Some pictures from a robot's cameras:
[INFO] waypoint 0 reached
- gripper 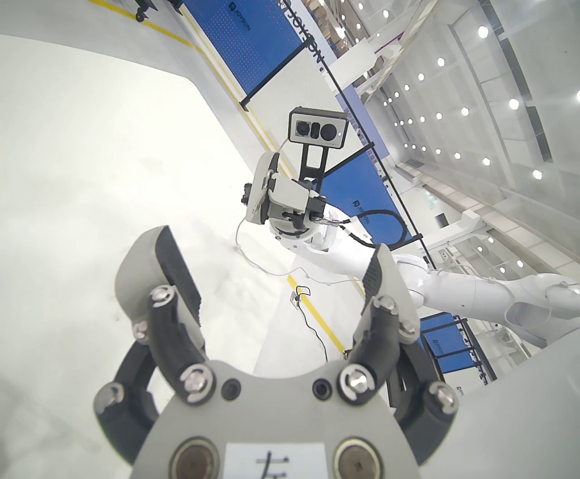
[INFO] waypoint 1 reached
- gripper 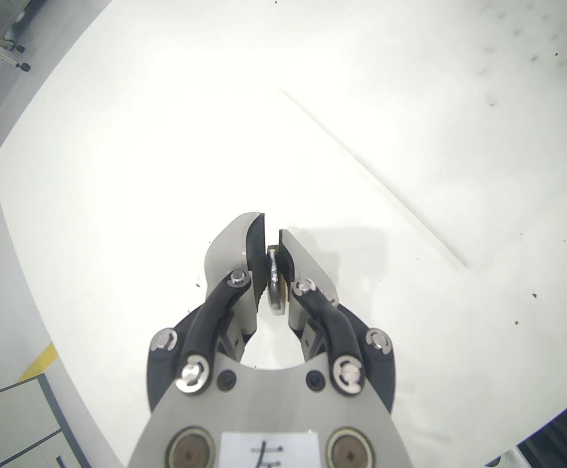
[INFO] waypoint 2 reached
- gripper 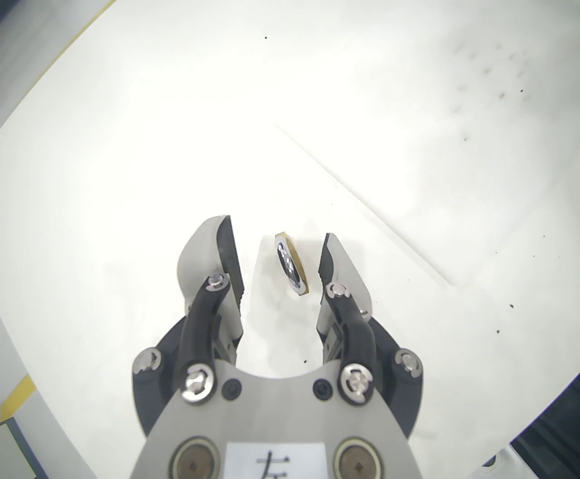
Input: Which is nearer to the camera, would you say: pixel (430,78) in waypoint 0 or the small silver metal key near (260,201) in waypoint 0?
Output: the small silver metal key near (260,201) in waypoint 0
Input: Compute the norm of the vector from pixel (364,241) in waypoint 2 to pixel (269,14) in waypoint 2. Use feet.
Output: approx. 0.7 feet
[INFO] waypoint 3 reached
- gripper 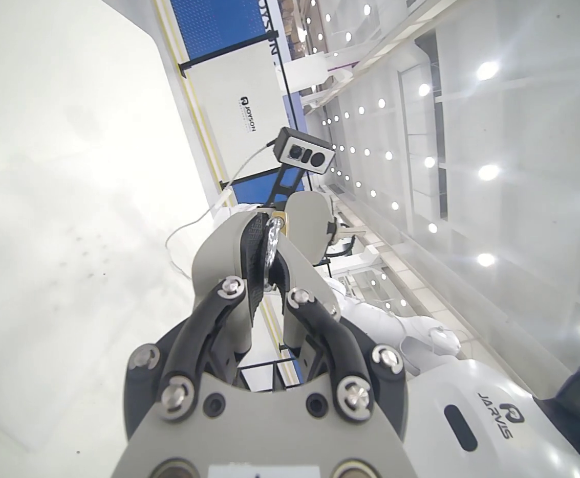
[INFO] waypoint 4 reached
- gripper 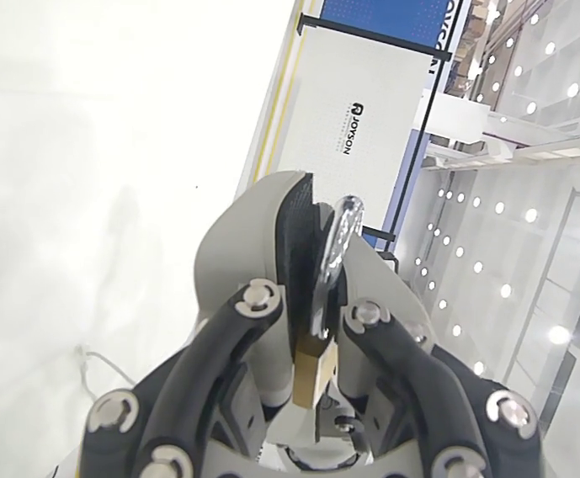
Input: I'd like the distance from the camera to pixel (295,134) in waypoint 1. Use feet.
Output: approx. 0.6 feet
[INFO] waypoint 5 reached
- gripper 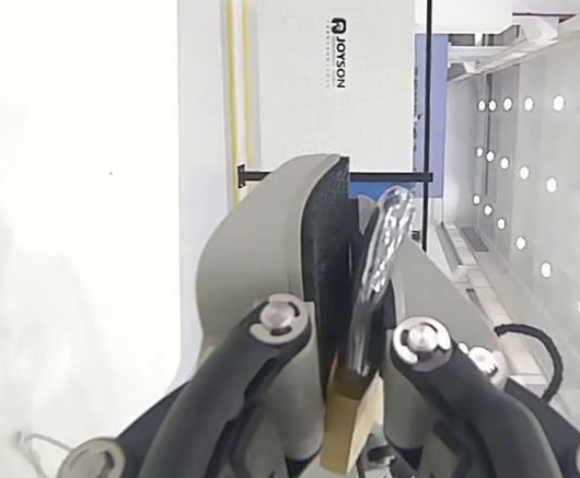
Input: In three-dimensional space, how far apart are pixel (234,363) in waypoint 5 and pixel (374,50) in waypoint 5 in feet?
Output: approx. 9.6 feet
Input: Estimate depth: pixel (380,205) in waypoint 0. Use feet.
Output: approx. 9.5 feet
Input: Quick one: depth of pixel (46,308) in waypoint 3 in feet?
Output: approx. 0.6 feet
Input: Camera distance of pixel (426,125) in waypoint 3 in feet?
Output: approx. 15.3 feet
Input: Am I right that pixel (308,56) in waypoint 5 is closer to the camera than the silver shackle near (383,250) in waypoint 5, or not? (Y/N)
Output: N
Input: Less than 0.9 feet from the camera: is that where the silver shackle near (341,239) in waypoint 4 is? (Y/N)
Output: Y
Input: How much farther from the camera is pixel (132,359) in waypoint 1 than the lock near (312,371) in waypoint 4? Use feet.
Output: 0.3 feet
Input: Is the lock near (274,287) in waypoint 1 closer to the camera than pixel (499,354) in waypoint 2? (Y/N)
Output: Y
